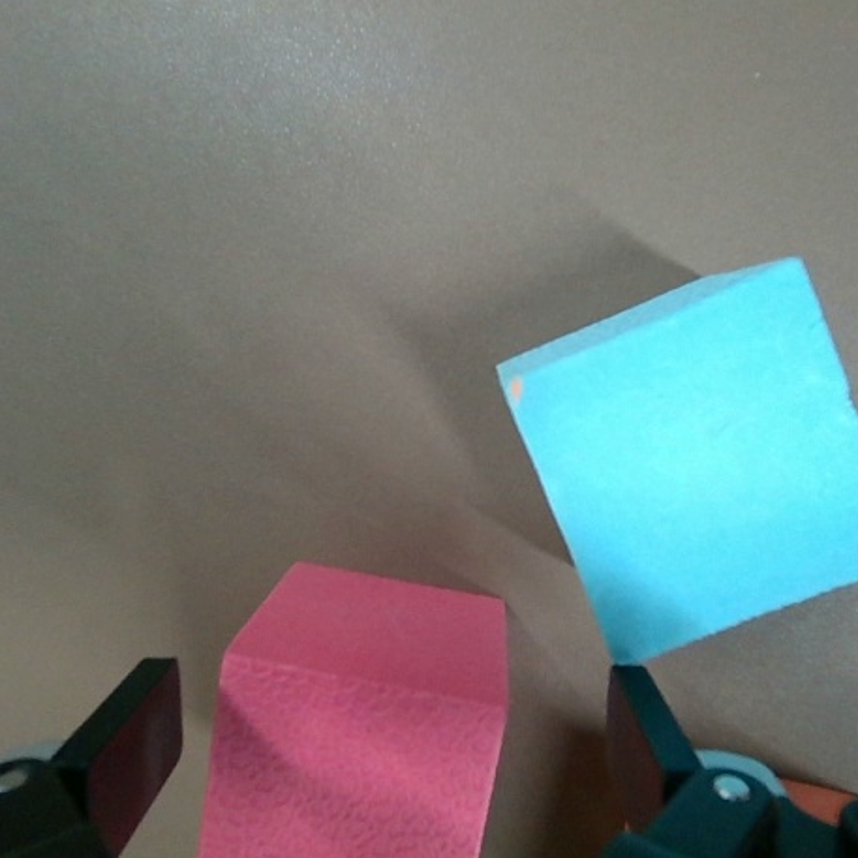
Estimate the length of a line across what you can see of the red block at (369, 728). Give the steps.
Actual span ~ 5.6 cm
Edges: (217, 710), (502, 745)
Span in pixels = sqrt((502 - 217)**2 + (745 - 710)**2) = 287 px
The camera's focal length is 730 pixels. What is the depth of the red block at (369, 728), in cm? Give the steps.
Distance from the camera = focal length * actual span / span in pixels = 730 * 5.6 / 287 = 14.2 cm
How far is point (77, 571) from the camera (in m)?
0.210
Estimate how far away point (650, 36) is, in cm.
18.2
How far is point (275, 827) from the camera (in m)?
0.142
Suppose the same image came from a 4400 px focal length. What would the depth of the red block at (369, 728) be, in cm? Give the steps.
Distance from the camera = focal length * actual span / span in pixels = 4400 * 5.6 / 287 = 85.9 cm
